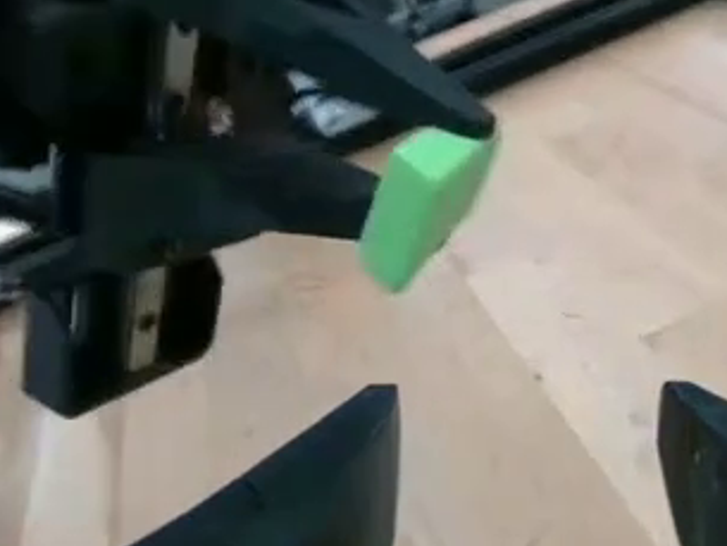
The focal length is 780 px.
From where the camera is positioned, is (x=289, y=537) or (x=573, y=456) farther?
(x=573, y=456)

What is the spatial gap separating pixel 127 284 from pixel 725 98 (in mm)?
386

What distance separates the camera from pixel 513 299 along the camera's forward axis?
1.200ft

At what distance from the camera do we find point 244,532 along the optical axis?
0.065m

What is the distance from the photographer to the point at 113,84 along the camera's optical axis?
17.7 centimetres

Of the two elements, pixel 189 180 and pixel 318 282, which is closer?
pixel 189 180

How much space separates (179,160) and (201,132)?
23mm

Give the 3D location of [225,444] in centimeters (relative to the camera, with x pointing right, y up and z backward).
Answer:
(-6.1, -7.8, -35.8)

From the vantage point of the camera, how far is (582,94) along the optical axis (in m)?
0.520

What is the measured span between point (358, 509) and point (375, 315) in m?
0.319

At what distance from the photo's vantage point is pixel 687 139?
42.4 cm

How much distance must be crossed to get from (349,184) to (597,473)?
0.163 m

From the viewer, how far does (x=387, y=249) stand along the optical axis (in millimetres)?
130

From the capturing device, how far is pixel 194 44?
0.605 ft

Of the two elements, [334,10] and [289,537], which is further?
[334,10]

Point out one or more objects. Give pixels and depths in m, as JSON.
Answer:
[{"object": "eraser", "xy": [427, 206], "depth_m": 0.126}]

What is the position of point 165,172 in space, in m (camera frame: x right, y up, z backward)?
(-0.041, 0.021, -0.170)

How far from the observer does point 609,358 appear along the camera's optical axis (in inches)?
12.21
